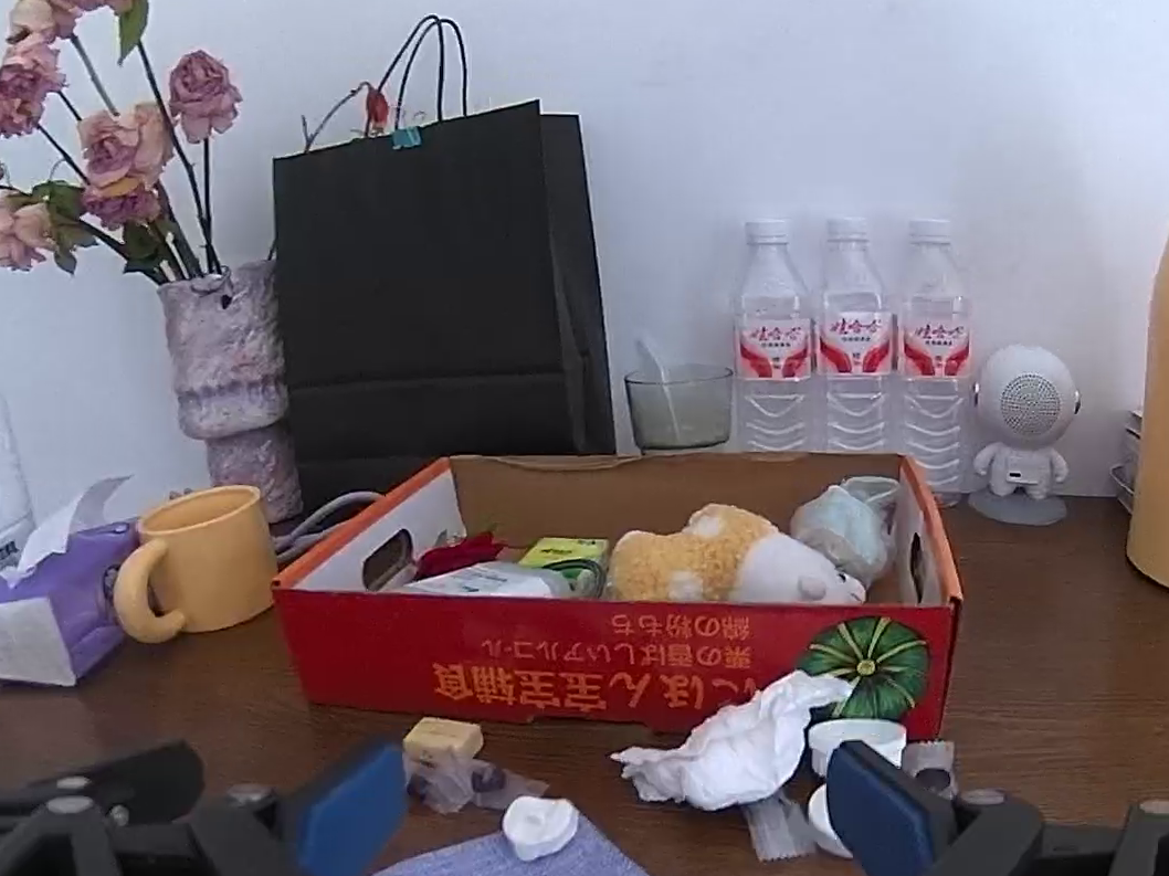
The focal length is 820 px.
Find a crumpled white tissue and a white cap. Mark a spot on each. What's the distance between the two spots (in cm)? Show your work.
Crumpled white tissue: pixel (748, 738), depth ~ 31.1 cm
White cap: pixel (539, 827), depth ~ 30.4 cm
Offset across the image ~ 8.7 cm
Depth offset = 31.1 - 30.4 = 0.7 cm
Distance = sqrt(offset across the image**2 + depth offset**2) = sqrt(8.7**2 + 0.7**2) = 8.7 cm
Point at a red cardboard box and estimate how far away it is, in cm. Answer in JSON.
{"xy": [614, 678], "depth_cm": 36.7}
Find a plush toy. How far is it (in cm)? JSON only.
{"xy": [725, 552], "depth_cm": 44.7}
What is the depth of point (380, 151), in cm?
56.6
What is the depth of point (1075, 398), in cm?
55.3
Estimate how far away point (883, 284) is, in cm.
58.9
